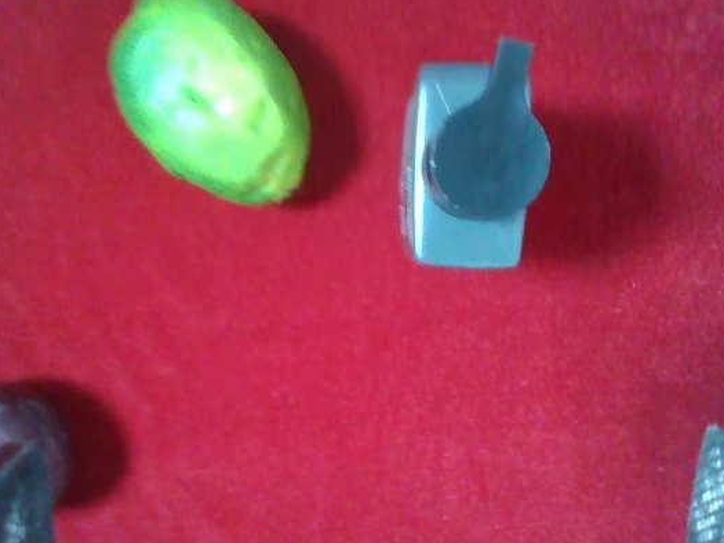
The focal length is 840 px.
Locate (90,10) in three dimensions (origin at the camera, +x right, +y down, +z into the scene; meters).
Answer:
(-0.113, -0.109, 0.352)

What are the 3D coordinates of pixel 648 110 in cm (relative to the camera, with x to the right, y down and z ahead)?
(12.0, -6.7, 35.7)

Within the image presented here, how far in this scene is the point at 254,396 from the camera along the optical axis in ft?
1.214

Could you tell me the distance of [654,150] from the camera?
1.176ft

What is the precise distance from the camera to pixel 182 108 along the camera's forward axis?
0.300 metres

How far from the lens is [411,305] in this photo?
36.6cm

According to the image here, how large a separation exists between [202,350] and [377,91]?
0.135m

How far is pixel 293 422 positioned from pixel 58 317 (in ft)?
0.368

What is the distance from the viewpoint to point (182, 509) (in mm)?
376

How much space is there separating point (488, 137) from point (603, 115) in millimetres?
152

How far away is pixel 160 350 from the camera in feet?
1.208

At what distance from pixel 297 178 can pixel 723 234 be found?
0.183 metres

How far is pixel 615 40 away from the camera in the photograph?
1.161 ft

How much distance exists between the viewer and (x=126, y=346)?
36.8 cm

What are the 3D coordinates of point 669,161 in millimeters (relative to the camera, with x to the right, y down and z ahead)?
(129, -46, 359)

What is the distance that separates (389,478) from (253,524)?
0.065 m

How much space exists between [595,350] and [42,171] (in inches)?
9.85

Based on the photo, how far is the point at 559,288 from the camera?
36.5 cm
